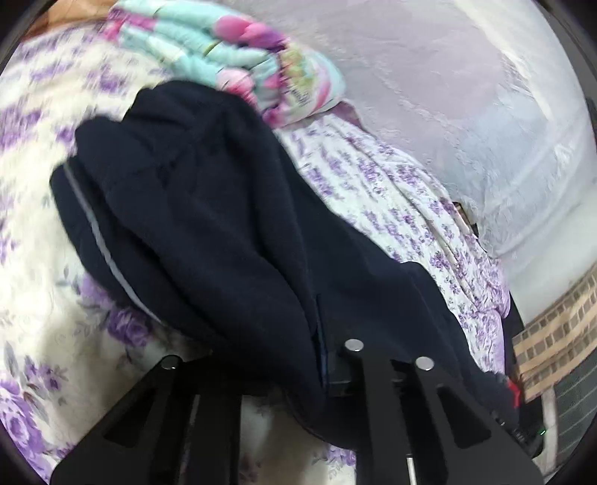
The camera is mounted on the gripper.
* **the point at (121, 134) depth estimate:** 7 centimeters
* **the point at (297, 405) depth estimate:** 7 centimeters
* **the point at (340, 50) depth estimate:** 44 centimeters
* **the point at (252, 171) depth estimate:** 10 centimeters
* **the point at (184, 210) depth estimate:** 8 centimeters
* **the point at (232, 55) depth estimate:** 19 centimeters
